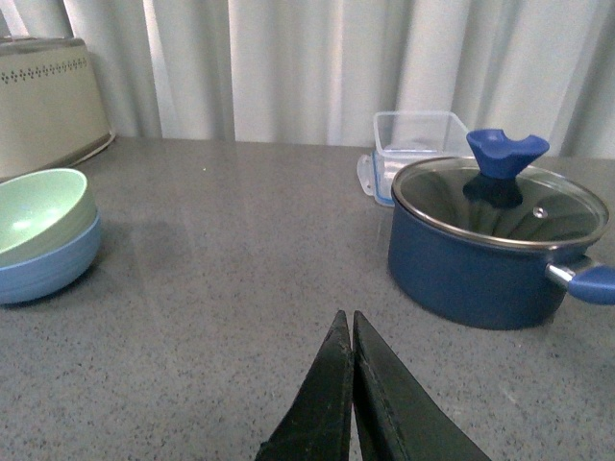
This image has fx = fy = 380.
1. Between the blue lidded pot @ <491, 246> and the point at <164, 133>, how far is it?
0.692 m.
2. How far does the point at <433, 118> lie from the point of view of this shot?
0.668 m.
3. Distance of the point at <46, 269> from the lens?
0.315 m.
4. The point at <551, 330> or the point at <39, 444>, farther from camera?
The point at <551, 330>.
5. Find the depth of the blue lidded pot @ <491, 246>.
0.269 m.
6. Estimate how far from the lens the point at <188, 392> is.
0.266 m.
